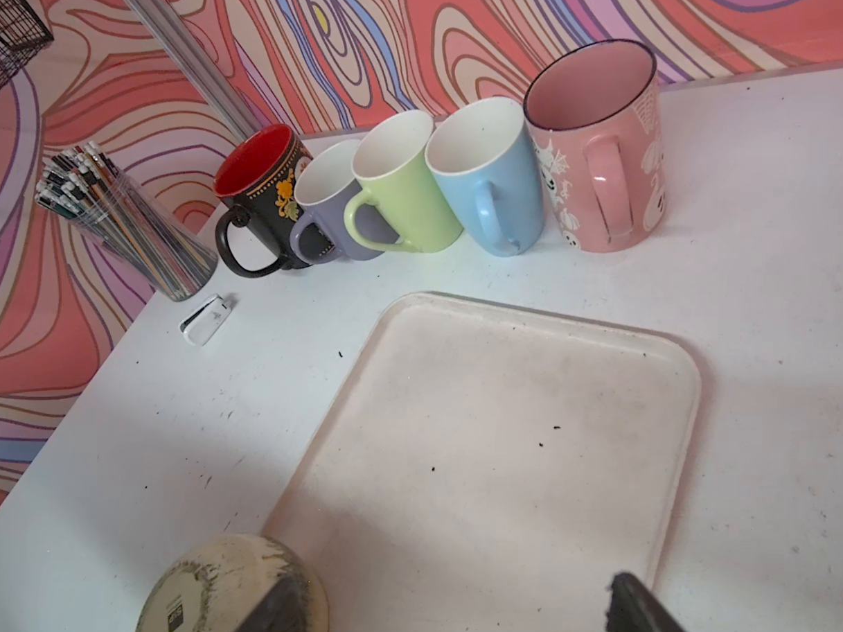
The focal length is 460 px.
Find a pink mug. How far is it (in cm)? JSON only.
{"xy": [591, 100], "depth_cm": 34.8}
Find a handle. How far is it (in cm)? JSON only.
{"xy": [600, 152], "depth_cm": 28.4}
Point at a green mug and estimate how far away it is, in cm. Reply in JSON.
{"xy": [393, 175], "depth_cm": 38.3}
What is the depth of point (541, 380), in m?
0.341
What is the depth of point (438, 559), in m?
0.306
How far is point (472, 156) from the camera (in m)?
0.404
